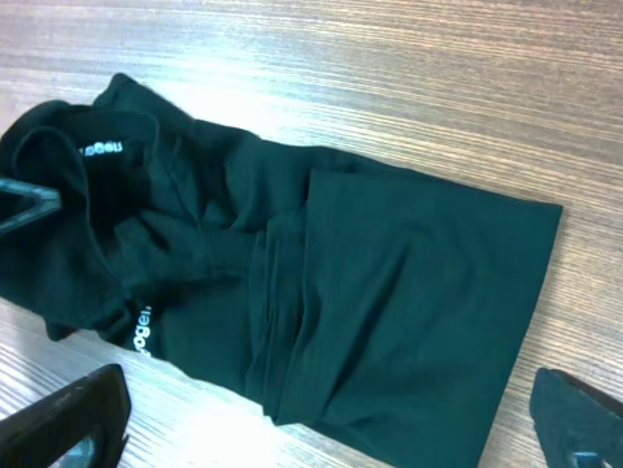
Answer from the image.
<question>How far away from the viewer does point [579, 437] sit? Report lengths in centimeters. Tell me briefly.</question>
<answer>That's 7.5 centimetres.</answer>
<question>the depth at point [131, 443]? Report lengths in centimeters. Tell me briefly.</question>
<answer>33.1 centimetres from the camera.</answer>
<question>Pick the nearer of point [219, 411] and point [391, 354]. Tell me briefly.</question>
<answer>It's point [391, 354].</answer>
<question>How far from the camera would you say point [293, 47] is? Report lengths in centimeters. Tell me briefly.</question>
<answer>I'd estimate 32.7 centimetres.</answer>
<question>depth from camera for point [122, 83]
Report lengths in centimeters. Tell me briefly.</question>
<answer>It's about 37.6 centimetres away.</answer>
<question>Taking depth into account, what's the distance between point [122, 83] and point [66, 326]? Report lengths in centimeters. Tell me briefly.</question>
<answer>Around 21.1 centimetres.</answer>
